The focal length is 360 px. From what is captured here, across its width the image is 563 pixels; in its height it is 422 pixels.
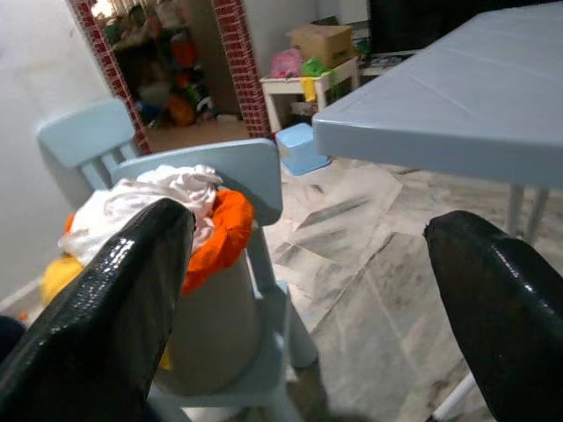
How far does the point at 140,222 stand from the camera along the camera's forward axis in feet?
0.263

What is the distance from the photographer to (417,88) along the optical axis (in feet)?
1.435

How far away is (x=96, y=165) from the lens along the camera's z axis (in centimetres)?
150.6

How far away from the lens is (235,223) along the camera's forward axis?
0.554 metres

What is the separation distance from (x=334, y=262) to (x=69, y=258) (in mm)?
893

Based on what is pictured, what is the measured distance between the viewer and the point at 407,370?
89.0 centimetres

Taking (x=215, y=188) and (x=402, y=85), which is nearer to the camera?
(x=402, y=85)

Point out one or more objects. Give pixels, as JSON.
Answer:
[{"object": "pale blue chair", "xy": [237, 170]}]

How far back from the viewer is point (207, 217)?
1.964ft

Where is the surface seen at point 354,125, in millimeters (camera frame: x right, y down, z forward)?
(79, -89, 382)

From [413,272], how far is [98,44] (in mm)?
1512

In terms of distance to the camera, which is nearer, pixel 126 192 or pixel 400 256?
pixel 126 192

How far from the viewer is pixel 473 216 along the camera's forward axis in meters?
0.089

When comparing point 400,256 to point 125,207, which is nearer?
point 125,207

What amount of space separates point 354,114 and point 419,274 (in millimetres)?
883

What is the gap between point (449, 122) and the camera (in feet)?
1.102

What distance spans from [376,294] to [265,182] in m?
0.606

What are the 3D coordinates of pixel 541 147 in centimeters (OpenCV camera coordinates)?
(20.6, -4.9, 28.3)
